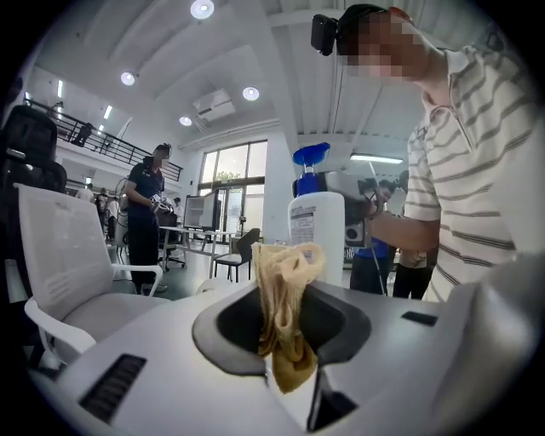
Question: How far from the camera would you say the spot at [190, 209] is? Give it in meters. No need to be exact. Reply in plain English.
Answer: Seen from the camera, the spot at [190, 209] lies at a depth of 1.6 meters.

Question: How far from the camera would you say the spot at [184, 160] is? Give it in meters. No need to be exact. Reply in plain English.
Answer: Seen from the camera, the spot at [184, 160] lies at a depth of 5.3 meters.

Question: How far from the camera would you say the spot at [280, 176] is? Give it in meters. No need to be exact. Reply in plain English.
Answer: Seen from the camera, the spot at [280, 176] lies at a depth of 4.2 meters.

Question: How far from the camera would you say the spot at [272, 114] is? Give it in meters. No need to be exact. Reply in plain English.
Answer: Seen from the camera, the spot at [272, 114] lies at a depth of 4.1 meters.

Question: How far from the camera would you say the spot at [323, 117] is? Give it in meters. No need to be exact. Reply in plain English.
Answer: Seen from the camera, the spot at [323, 117] lies at a depth of 1.7 meters.

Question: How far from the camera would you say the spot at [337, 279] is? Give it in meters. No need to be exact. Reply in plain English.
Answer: Seen from the camera, the spot at [337, 279] lies at a depth of 0.1 meters.

